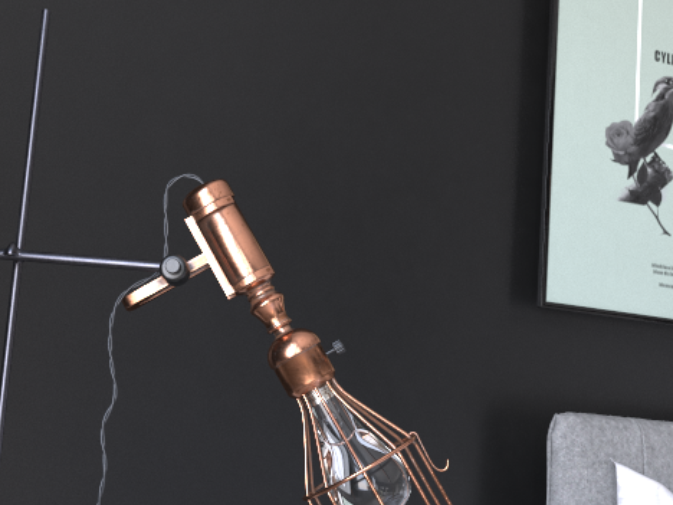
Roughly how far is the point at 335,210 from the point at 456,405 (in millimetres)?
493

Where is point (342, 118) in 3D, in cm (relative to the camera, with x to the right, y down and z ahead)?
(1, -28, 267)

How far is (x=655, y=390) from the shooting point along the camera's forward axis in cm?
303

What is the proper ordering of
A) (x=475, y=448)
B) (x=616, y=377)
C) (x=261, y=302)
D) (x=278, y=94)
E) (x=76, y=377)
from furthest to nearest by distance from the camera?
(x=616, y=377) → (x=475, y=448) → (x=278, y=94) → (x=76, y=377) → (x=261, y=302)

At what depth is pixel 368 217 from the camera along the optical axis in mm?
2684

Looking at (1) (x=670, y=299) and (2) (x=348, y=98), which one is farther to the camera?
(1) (x=670, y=299)

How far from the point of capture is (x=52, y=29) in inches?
93.1

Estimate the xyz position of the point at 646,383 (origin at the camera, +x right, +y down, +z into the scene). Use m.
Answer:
(0.70, 0.30, 3.02)

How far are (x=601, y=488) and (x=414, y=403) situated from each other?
1.37 feet

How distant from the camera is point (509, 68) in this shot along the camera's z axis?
2.90 meters

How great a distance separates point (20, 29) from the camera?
7.66 feet

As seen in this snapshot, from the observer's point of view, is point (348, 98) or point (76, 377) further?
point (348, 98)

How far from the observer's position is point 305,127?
2624 millimetres

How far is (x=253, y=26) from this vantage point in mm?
2581

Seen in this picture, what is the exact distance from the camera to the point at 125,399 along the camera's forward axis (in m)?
2.39

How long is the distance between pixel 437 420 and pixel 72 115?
1001mm

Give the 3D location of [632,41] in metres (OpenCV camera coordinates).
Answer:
(0.68, -0.49, 3.02)

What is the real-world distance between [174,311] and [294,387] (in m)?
0.79

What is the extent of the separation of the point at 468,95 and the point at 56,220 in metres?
0.99

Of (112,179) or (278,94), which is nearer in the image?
(112,179)

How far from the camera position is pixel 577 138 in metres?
2.91

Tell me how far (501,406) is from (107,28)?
117cm

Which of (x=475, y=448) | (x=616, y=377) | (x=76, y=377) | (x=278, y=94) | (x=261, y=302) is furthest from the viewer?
(x=616, y=377)
